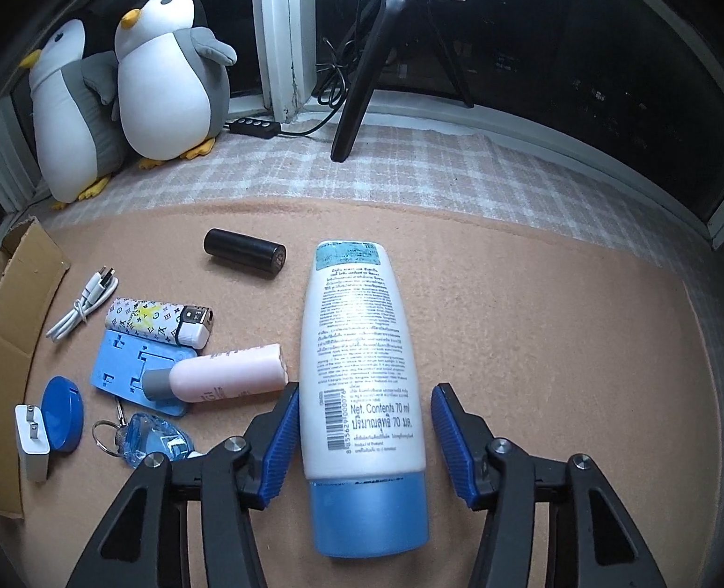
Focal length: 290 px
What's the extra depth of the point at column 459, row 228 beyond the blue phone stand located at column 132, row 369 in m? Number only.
0.065
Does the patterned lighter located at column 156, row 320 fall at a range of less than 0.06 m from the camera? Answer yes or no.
No
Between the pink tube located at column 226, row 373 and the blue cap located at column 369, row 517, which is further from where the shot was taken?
pink tube
